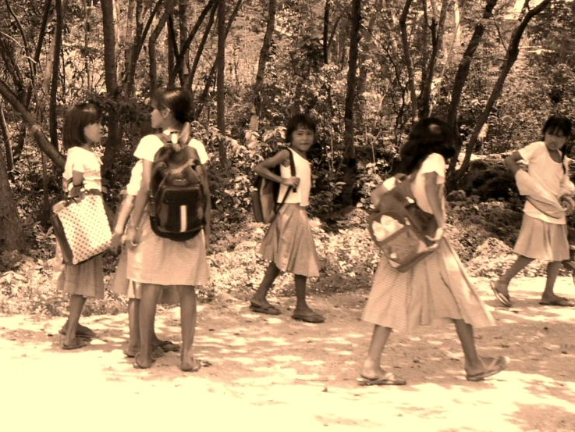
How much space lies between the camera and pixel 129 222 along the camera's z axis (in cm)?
588

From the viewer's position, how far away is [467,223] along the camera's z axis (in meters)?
13.2

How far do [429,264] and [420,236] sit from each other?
0.77 ft

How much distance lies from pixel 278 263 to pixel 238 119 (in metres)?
9.72

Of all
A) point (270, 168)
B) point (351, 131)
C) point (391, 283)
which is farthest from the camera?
point (351, 131)

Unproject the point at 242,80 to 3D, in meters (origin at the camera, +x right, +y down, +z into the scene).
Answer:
(-1.19, -3.54, 23.22)

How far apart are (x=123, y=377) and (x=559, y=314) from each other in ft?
14.5

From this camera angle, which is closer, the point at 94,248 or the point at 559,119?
the point at 94,248

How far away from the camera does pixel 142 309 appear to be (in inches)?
234

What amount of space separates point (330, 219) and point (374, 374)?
8429mm

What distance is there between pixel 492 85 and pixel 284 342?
47.0 feet

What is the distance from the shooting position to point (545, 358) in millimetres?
6777

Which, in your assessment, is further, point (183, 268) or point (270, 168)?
point (270, 168)

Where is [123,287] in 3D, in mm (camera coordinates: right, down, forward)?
(-1194, 523, 6449)

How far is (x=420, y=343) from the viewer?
23.5ft

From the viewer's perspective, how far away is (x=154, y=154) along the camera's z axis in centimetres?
574

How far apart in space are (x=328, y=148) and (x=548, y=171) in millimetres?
6852

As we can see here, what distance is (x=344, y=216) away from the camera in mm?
13961

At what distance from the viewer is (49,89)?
14.2m

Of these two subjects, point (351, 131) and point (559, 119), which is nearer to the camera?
point (559, 119)

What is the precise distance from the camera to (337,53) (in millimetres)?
21844

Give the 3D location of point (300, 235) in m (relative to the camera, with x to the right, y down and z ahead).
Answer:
(0.12, 0.17, 7.82)

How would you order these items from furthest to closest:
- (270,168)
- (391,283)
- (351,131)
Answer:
1. (351,131)
2. (270,168)
3. (391,283)
